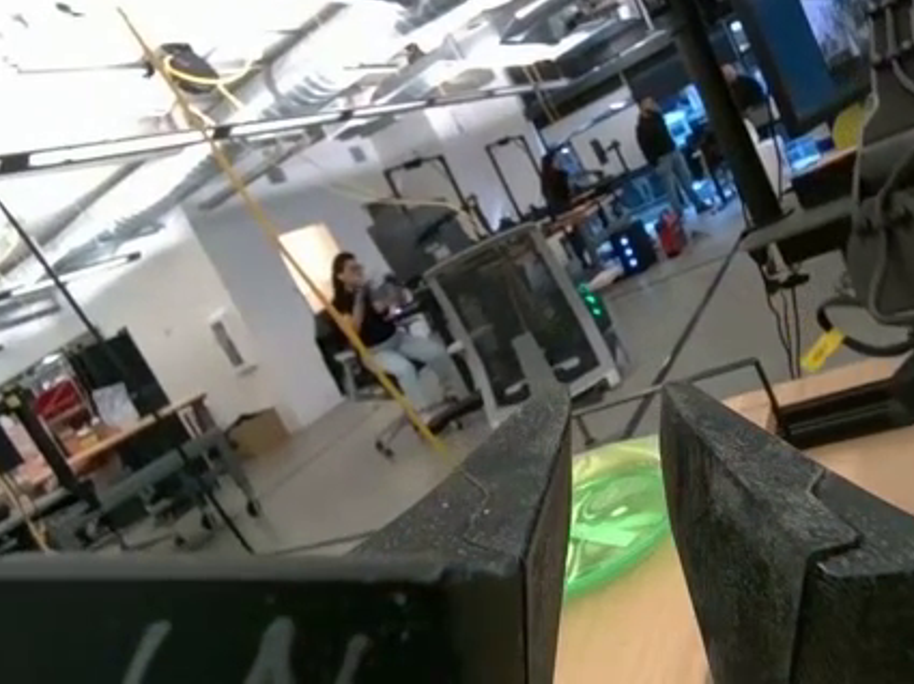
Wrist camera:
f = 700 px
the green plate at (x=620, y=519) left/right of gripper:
Right.
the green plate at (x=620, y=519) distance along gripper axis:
24.8 cm.
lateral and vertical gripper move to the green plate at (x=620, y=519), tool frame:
2.7 cm to the right, then 20.7 cm down.
